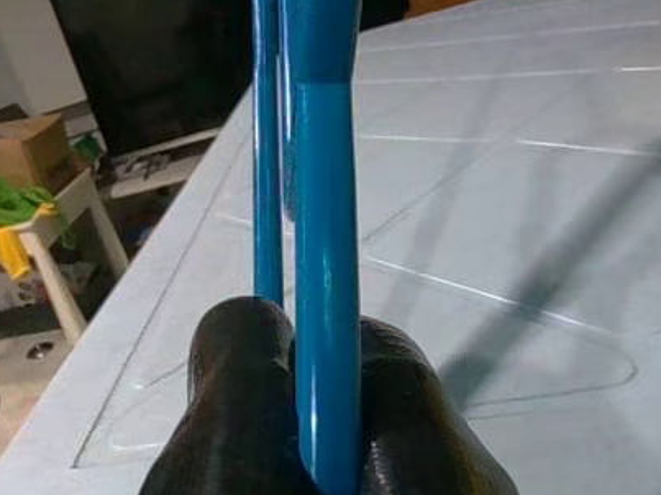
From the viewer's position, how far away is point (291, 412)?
0.212ft

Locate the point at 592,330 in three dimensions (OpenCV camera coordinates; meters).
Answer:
(0.061, 0.020, 0.160)

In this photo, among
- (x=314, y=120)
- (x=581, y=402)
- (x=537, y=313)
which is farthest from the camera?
(x=537, y=313)

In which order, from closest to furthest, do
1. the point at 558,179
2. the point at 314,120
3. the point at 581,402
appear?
the point at 314,120 → the point at 581,402 → the point at 558,179

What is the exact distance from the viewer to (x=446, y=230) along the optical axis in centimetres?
22.6

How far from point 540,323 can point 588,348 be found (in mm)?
15

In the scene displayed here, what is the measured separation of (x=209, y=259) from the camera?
25.7 cm

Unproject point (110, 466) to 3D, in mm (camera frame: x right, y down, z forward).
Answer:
(-53, 53, 152)

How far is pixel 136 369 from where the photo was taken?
0.629ft

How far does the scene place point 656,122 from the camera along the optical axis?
0.899 ft

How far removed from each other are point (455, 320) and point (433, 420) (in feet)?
0.38

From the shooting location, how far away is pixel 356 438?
0.06 metres

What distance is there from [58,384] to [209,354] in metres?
0.14

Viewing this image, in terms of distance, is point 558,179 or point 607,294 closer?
point 607,294

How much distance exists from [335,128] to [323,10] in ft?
0.04

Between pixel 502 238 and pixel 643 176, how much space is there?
2.27 inches

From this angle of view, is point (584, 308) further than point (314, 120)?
Yes

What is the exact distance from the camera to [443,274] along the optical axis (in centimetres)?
20.0

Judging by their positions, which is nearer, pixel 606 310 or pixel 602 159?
pixel 606 310

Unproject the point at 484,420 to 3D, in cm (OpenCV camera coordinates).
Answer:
(3.3, 3.7, 14.2)

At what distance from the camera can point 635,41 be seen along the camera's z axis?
40.7cm

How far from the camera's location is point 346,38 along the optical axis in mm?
69
